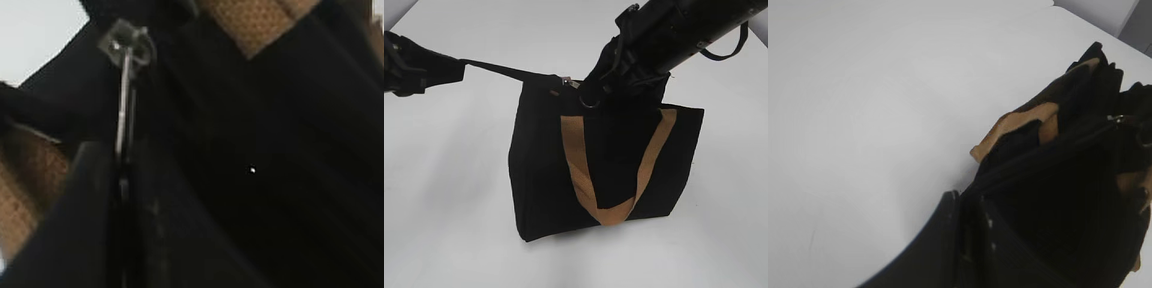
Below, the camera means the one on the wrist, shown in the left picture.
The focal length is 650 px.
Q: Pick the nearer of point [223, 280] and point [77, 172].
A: point [223, 280]
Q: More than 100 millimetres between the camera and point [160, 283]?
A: nope
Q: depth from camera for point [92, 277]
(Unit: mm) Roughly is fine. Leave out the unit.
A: 79
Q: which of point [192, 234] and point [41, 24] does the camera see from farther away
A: point [41, 24]
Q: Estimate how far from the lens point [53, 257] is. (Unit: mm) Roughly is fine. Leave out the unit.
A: 83
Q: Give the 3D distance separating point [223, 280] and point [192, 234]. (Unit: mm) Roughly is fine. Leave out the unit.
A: 11
